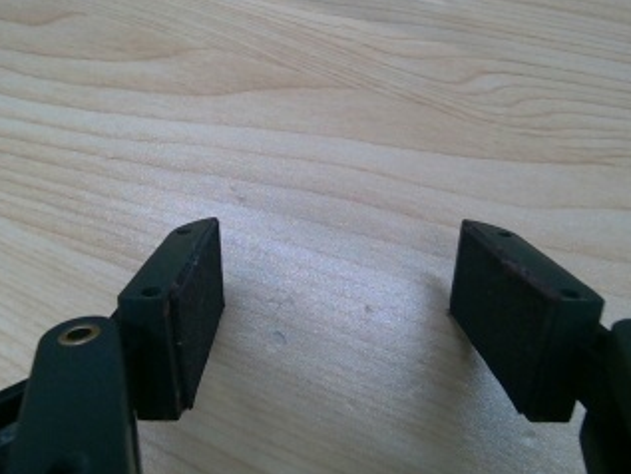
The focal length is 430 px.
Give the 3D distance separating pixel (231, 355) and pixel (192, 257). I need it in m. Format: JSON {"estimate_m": 0.036}
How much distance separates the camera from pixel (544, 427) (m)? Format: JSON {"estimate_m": 0.094}
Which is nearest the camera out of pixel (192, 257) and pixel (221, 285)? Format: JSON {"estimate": "pixel (192, 257)"}
